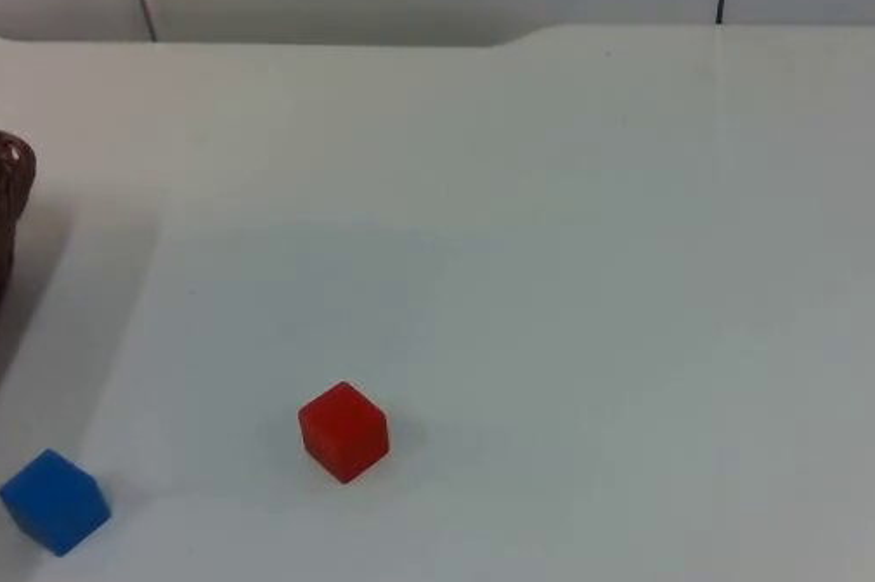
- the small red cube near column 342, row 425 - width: 1.5 inches
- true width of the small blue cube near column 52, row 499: 1.4 inches
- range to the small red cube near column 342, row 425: 18.5 inches
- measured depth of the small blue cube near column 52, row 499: 17.8 inches
